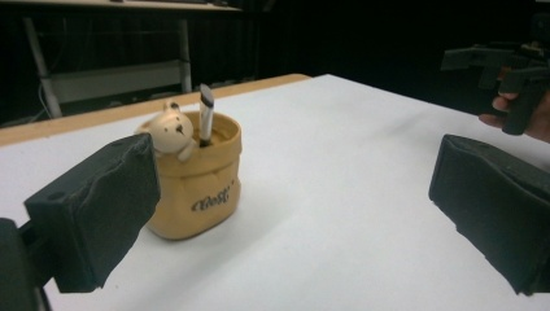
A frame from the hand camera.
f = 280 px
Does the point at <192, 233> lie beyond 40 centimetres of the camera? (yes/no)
no
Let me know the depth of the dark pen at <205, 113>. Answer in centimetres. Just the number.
15.4
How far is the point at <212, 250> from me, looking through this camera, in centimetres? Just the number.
21.2
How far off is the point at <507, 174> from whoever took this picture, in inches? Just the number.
2.5
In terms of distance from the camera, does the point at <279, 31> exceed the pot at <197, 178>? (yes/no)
yes
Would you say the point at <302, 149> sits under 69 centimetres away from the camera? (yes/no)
yes
